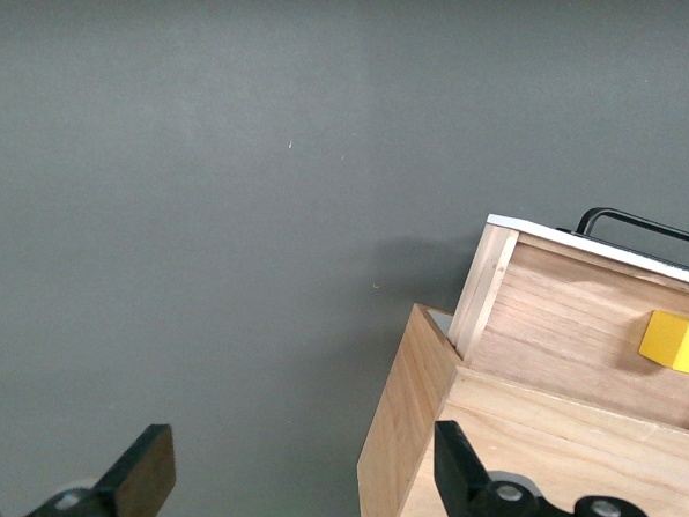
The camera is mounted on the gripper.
Question: Is the yellow block at (671, 341) right of the gripper or left of it?
Answer: right

Question: Tell me how far into the scene the yellow block at (671, 341) sits, measured from the camera.
Answer: 42.1 centimetres

